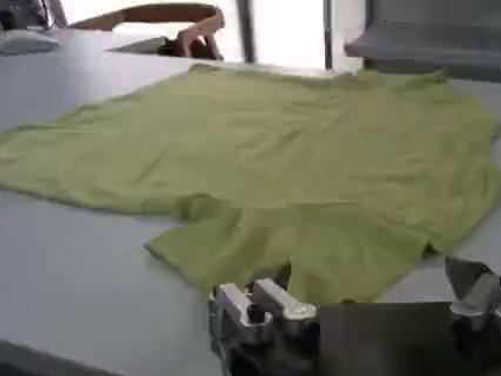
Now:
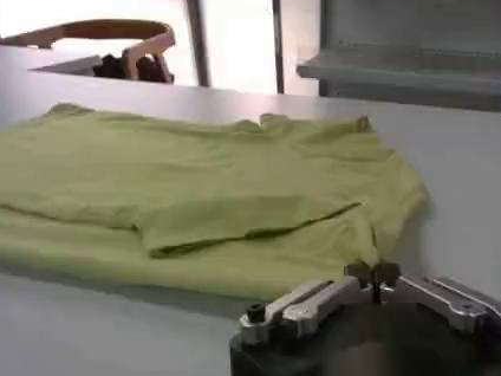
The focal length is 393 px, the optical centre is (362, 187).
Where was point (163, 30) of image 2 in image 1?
[213, 13]
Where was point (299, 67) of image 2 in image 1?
[346, 47]
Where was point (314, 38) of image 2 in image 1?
[360, 18]
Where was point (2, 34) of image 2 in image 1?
[69, 21]
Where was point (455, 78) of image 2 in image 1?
out of view
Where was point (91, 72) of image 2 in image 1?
[155, 52]
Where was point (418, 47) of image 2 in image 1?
[466, 25]
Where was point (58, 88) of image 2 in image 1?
[133, 65]
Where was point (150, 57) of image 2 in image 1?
[202, 39]
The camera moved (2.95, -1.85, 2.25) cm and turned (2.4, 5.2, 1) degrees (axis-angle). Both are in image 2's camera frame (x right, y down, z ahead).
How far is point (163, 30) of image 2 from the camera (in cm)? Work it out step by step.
Match in image 1: (213, 13)
Lens distortion: small
With the camera's turn undone = (213, 13) rotated by (-2.4, -5.2, -1) degrees = (171, 29)
Parallax in x = 171 - 163 = 8 px, too small to triangulate
Depth ≈ 174.3 cm
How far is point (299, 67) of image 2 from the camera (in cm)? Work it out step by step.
Match in image 1: (346, 47)
Lens distortion: small
With the camera's turn undone = (346, 47) rotated by (-2.4, -5.2, -1) degrees = (308, 65)
Parallax in x = 308 - 299 = 9 px, too small to triangulate
Depth ≈ 118.9 cm
